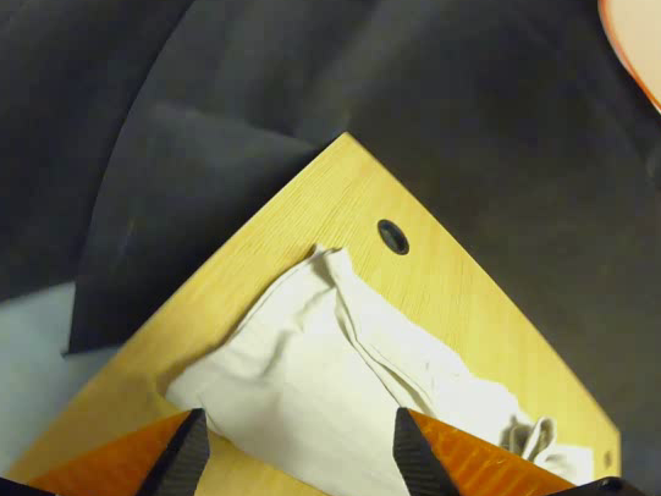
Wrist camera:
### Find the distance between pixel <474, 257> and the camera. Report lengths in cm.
The camera is 64.2 cm from pixel <474, 257>.

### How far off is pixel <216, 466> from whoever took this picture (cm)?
Its depth is about 20.2 cm.

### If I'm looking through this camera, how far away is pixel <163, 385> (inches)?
Maybe 8.6 in.

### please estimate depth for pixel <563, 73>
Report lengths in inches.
Estimated at 14.8 in.

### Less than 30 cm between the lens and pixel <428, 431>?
yes

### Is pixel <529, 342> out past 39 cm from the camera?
yes

